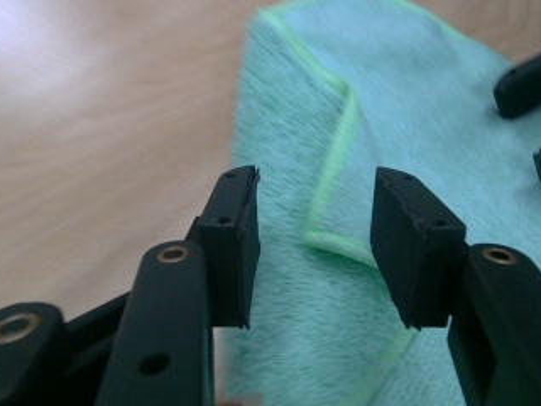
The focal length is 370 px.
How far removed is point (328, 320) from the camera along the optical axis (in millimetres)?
109

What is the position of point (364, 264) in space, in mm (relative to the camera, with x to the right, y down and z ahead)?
(31, 21, 121)

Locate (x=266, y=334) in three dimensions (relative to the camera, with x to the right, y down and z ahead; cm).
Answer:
(-0.1, 4.0, 11.2)

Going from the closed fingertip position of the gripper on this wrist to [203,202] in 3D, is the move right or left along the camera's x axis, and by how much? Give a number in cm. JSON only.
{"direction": "left", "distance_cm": 3.7}

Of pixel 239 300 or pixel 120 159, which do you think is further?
pixel 120 159

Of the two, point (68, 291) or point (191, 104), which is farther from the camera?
point (191, 104)

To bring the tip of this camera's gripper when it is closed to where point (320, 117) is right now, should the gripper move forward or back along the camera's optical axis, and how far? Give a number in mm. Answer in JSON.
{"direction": "forward", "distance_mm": 51}

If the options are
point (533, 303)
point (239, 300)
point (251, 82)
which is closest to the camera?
point (533, 303)

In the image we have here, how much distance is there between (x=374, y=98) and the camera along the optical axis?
0.572ft

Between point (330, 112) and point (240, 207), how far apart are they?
91 mm

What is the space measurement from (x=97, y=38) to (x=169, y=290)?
0.562ft

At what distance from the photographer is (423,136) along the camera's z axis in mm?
166

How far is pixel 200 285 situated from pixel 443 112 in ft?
0.519

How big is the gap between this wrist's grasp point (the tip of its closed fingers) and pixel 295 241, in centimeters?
2.6

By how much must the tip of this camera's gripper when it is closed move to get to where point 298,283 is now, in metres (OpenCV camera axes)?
(-0.002, 0.030, 0.009)

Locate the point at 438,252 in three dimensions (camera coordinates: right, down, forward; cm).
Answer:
(3.4, 1.0, 7.2)

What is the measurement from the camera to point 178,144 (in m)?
0.158

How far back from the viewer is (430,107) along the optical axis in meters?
0.176

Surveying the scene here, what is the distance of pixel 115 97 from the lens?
0.169 meters

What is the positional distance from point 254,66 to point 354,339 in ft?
0.433

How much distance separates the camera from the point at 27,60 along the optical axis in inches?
6.97

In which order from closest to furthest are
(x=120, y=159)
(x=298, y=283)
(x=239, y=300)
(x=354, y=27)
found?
(x=239, y=300), (x=298, y=283), (x=120, y=159), (x=354, y=27)

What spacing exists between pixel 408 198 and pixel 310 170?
0.060 meters

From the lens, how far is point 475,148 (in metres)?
0.167

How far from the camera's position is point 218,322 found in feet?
0.267

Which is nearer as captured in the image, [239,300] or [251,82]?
[239,300]
